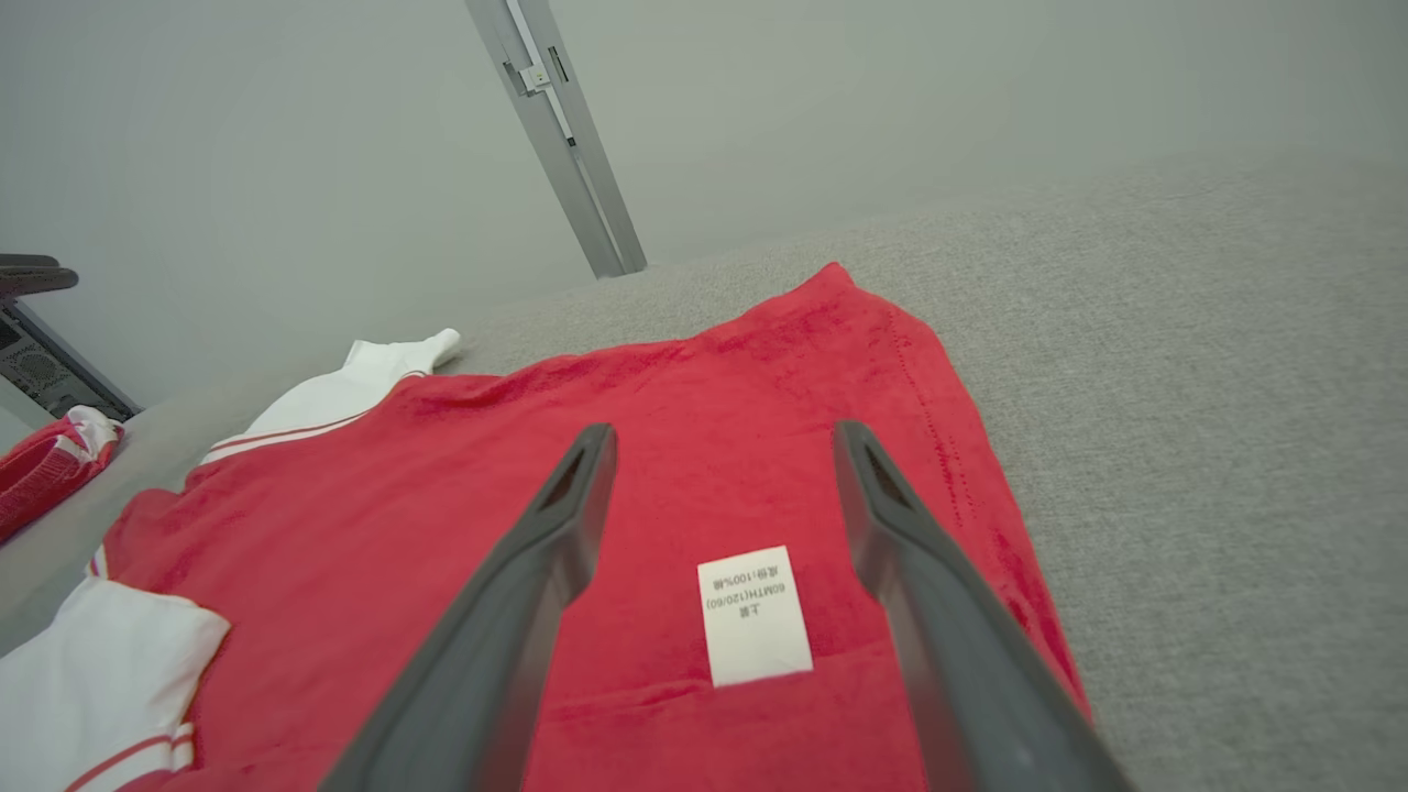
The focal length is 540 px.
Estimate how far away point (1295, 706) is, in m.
0.11
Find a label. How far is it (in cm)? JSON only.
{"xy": [755, 617], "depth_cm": 14.8}
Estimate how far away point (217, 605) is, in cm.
23.1
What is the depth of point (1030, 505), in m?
0.16
